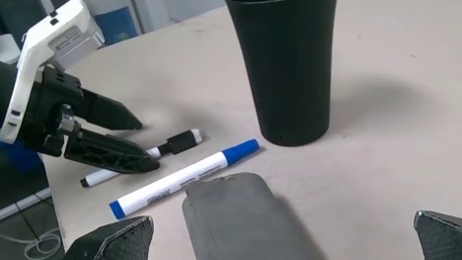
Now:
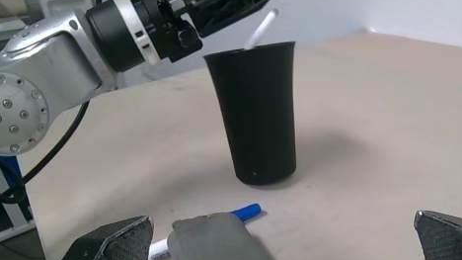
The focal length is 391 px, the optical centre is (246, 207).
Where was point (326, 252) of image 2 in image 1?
[363, 215]
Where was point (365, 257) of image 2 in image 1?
[410, 221]
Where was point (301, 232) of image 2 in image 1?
[334, 192]
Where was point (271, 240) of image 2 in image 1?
[300, 202]
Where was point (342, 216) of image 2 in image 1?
[382, 172]
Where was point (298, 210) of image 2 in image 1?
[331, 165]
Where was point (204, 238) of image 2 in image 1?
[221, 205]
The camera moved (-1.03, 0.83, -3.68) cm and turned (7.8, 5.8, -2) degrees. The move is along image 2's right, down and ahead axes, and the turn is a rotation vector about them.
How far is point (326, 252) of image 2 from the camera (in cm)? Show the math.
Same point in image 1: (363, 215)
Lens distortion: small
Corrected for the turn = (363, 215) rotated by (-7.8, -5.8, 2) degrees = (321, 271)
Disparity in y = 271 - 252 = 19 px
Pixels from centre = 271 - 207 = 64 px
Depth = (focal length * move down - pixels from centre * move ahead) / disparity = (391 * 0.83 - 64 * (-3.68)) / 19 = (324.53 - (-235.52)) / 19 = 560.05 / 19 = 29.5 cm
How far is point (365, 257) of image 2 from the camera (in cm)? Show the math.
Same point in image 1: (410, 221)
Lens distortion: small
Corrected for the turn = (410, 221) rotated by (-7.8, -5.8, 2) degrees = (366, 278)
Disparity in y = 278 - 257 = 21 px
Pixels from centre = 278 - 207 = 71 px
Depth = (focal length * move down - pixels from centre * move ahead) / disparity = (391 * 0.83 - 71 * (-3.68)) / 21 = (324.53 - (-261.28)) / 21 = 585.81 / 21 = 27.9 cm
